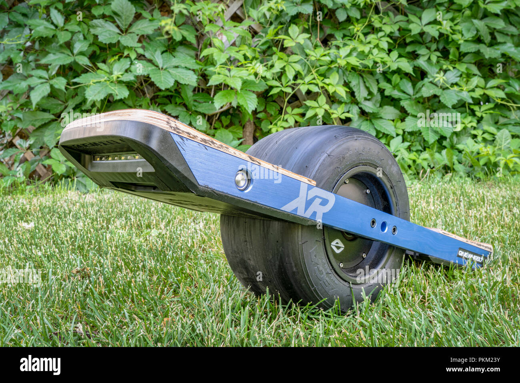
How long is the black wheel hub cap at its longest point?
Around 7.3 inches long.
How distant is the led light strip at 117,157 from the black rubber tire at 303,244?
About 10.8 inches, straight-line.
